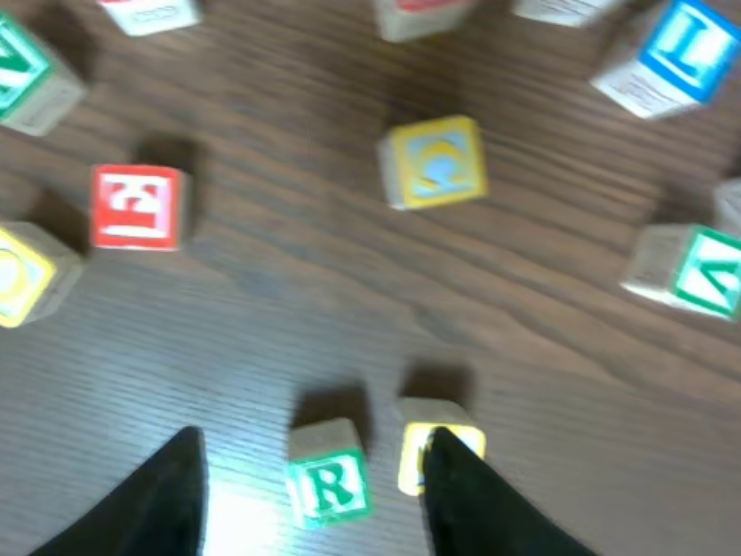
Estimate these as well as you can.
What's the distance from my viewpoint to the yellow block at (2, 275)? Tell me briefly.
Maybe 18.2 centimetres.
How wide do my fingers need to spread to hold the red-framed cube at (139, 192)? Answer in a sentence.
I'd estimate 3.3 centimetres.
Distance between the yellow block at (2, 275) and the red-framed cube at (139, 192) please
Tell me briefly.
Somewhere around 5.9 centimetres.
